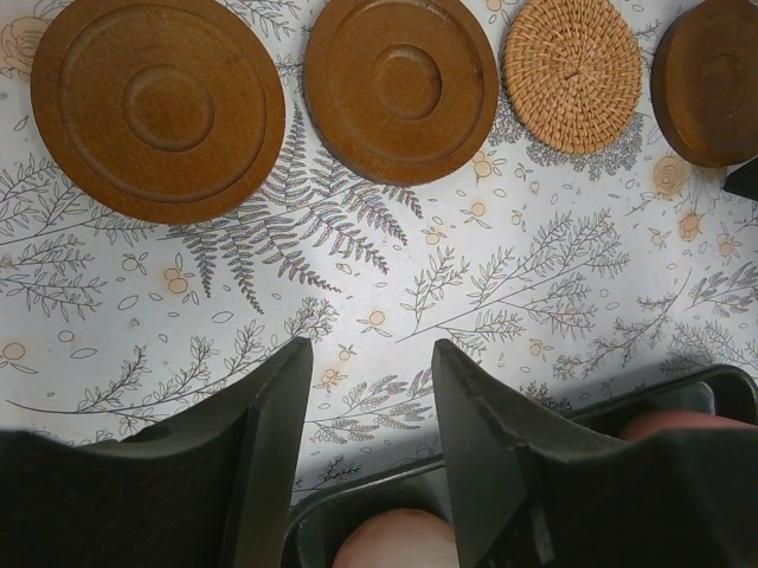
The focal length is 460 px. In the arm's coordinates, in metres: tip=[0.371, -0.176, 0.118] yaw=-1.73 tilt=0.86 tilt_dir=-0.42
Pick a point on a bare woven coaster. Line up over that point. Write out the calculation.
Bare woven coaster: at (572, 64)
Going straight down, the gripper lands at: (316, 314)
Offset right in the image ≈ 0.153 m
Offset up in the image ≈ 0.150 m
Image right, in the arm's axes = (cos(yaw), sin(yaw)) = (cos(-1.73), sin(-1.73)) = (-0.159, -0.987)
Image up, in the arm's axes = (-sin(yaw), cos(yaw)) = (0.987, -0.159)
Move = offset right × image right + offset up × image up = 0.153 × (-0.159, -0.987) + 0.150 × (0.987, -0.159) = (0.124, -0.175) m
New position = tip + move = (0.371, -0.176) + (0.124, -0.175) = (0.495, -0.351) m
Distance to move = √(0.124² + (-0.175)²) = 0.214 m
Already lined up (within 0.02 m)? 0.214 ≥ 0.02, so no
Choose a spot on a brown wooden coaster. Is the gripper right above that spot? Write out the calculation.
Brown wooden coaster: at (706, 56)
Going straight down, the gripper lands at: (316, 314)
Offset right in the image ≈ 0.257 m
Offset up in the image ≈ 0.168 m
Image right, in the arm's axes = (cos(yaw), sin(yaw)) = (cos(-1.73), sin(-1.73)) = (-0.159, -0.987)
Image up, in the arm's axes = (-sin(yaw), cos(yaw)) = (0.987, -0.159)
Move = offset right × image right + offset up × image up = 0.257 × (-0.159, -0.987) + 0.168 × (0.987, -0.159) = (0.125, -0.280) m
New position = tip + move = (0.371, -0.176) + (0.125, -0.280) = (0.496, -0.456) m
Distance to move = √(0.125² + (-0.280)²) = 0.307 m
Lined up (within 0.02 m)? 0.307 ≥ 0.02, so no
